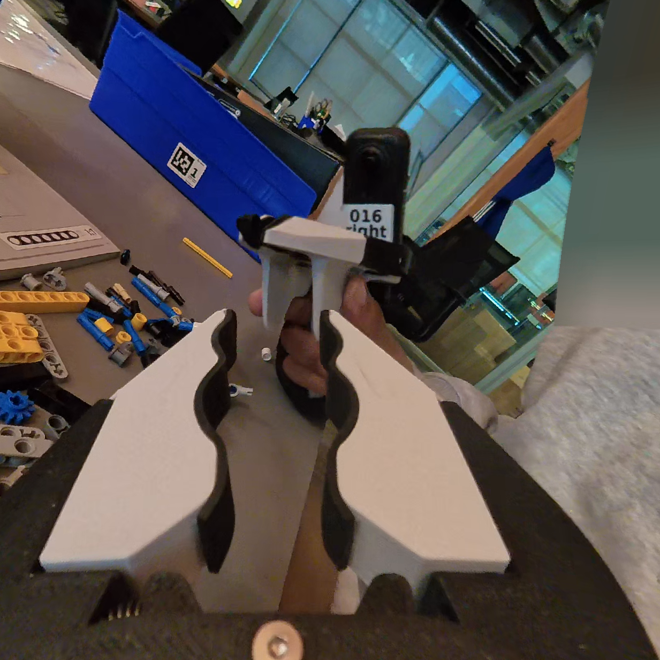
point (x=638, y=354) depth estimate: 0.265 metres
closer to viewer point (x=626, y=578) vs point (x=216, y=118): point (x=626, y=578)
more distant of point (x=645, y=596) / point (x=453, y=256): point (x=453, y=256)
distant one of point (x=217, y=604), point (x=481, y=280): point (x=481, y=280)
